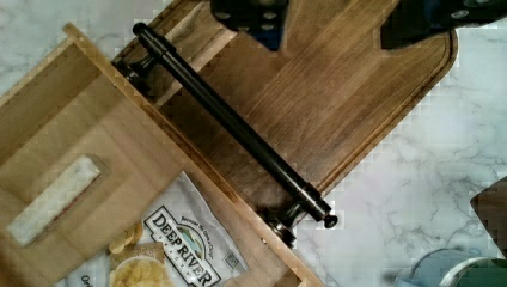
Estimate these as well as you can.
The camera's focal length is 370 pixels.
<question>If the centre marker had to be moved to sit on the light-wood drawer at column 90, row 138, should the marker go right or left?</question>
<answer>Left</answer>
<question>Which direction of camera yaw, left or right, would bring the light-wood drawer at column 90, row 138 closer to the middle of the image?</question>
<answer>Left</answer>
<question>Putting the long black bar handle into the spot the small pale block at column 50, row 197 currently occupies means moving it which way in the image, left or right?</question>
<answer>Left</answer>
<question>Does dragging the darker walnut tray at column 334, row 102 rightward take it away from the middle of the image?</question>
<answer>Yes</answer>
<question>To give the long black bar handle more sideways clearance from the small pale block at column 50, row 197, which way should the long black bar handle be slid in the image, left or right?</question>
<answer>Right</answer>
